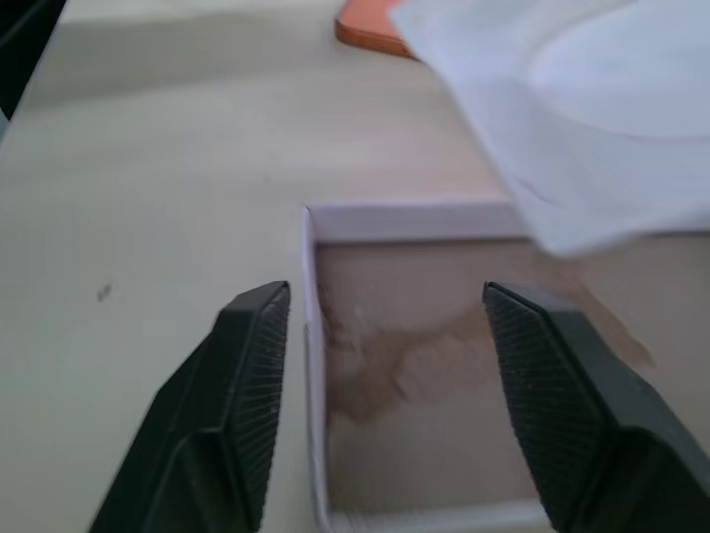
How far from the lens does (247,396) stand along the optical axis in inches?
2.58

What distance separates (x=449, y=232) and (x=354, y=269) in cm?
3.9

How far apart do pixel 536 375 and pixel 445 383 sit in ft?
0.190

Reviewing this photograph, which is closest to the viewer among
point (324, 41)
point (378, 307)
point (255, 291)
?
point (255, 291)

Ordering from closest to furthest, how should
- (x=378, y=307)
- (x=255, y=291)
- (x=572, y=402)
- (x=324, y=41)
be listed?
(x=572, y=402) → (x=255, y=291) → (x=378, y=307) → (x=324, y=41)

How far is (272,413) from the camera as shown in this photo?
7.7 centimetres

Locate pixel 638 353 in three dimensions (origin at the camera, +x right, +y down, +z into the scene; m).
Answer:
(0.093, 0.028, 0.139)

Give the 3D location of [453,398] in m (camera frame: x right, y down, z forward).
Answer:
(0.030, 0.039, 0.128)

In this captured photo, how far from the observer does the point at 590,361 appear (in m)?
0.065

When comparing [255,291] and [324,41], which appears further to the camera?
[324,41]

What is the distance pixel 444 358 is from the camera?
13.6cm

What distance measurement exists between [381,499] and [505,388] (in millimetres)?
44

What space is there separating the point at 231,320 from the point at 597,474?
60 mm

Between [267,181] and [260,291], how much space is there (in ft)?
0.304

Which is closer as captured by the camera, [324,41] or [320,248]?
[320,248]

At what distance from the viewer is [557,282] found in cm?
15.5

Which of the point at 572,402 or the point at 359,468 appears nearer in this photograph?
the point at 572,402

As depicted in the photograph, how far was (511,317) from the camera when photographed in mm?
87

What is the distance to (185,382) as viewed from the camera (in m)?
0.064

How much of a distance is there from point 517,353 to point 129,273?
0.125 metres

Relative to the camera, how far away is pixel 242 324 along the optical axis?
2.89 inches

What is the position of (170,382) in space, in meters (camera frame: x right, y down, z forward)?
(-0.027, 0.018, 0.065)

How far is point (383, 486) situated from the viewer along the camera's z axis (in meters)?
0.111
